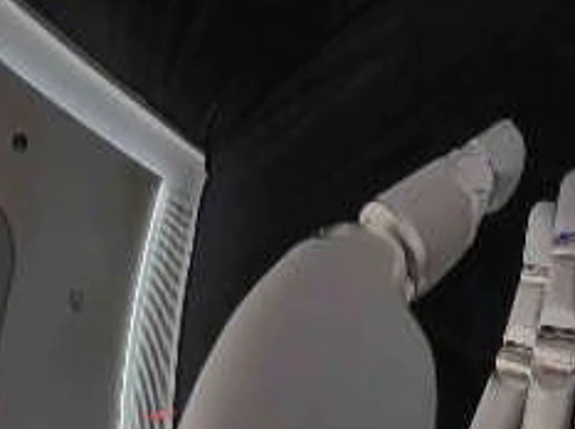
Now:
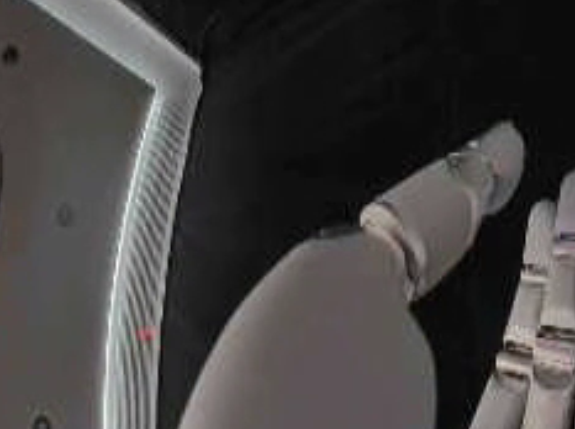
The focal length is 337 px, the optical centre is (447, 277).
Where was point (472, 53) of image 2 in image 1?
[459, 120]
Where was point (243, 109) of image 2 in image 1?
[246, 194]
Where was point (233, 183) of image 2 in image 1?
[239, 266]
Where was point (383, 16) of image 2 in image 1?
[374, 94]
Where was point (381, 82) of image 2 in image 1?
[375, 158]
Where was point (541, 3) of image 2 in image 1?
[520, 63]
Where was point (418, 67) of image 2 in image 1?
[409, 140]
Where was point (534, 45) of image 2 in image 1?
[516, 104]
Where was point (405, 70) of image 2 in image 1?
[398, 144]
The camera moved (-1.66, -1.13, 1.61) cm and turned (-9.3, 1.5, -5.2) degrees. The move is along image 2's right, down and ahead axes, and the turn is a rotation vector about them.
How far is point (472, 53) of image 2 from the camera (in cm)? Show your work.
In image 1: (459, 120)
Lens distortion: too large to triangulate
Estimated depth ≈ 76.1 cm
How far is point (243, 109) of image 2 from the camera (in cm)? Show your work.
In image 1: (246, 194)
Lens distortion: too large to triangulate
Estimated depth ≈ 111.6 cm
